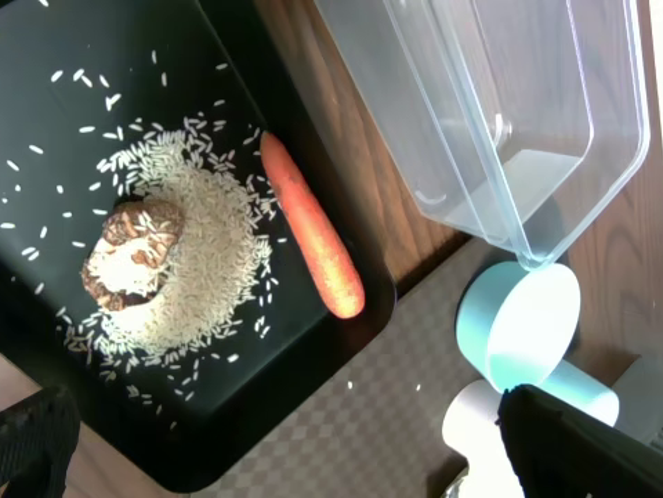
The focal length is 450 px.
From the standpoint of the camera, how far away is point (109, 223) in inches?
8.48

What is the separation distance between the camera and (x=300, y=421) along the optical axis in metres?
0.344

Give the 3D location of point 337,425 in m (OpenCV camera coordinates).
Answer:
(0.004, 0.143, 0.367)

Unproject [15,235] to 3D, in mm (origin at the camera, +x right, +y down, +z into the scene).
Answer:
(-157, -7, 209)

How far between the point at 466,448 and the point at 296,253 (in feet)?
0.845

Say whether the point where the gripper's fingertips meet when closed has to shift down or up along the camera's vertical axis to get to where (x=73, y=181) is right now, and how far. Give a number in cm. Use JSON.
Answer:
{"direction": "up", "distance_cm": 6.8}

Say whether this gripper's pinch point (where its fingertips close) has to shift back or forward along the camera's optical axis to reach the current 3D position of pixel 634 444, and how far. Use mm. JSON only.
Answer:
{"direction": "back", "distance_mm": 23}

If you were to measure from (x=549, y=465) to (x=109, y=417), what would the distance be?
246mm

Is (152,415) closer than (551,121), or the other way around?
(152,415)

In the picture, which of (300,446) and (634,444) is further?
(300,446)

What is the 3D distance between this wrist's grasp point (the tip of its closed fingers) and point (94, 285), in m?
0.172

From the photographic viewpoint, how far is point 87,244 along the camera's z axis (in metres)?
0.228

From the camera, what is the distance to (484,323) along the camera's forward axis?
0.379 metres

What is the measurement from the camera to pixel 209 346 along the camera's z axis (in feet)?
0.934

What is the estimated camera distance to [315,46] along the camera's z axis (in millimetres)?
270

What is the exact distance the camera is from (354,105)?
29.6cm

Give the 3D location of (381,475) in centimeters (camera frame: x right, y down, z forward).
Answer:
(4.6, 20.8, 41.6)

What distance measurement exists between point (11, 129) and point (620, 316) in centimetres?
65.6

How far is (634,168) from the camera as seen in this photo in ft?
1.032

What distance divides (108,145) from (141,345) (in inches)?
4.60

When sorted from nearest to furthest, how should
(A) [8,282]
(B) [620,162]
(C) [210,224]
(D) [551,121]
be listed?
(A) [8,282], (C) [210,224], (B) [620,162], (D) [551,121]

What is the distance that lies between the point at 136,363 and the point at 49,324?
5.5 cm

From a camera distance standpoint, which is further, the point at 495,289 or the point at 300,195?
the point at 495,289

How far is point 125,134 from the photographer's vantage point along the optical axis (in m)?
0.225

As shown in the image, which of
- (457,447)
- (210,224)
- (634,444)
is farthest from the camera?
(457,447)

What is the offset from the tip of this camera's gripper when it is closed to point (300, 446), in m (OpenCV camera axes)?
(-0.015, 0.121, 0.256)

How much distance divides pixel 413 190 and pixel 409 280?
3.01 inches
